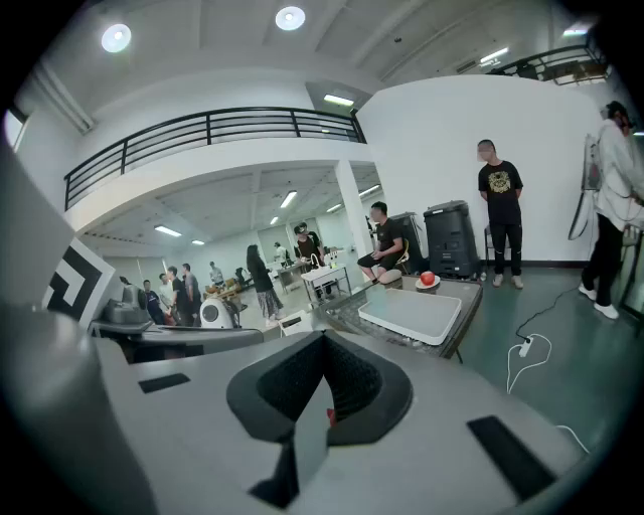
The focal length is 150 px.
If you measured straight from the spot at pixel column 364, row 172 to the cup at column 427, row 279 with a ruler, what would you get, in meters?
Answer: 4.35m
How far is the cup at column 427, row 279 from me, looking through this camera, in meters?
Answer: 0.72m
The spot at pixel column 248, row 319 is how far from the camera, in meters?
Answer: 3.13m
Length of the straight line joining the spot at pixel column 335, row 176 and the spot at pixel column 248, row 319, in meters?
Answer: 4.12m
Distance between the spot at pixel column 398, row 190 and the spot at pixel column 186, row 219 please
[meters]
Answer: 4.89m
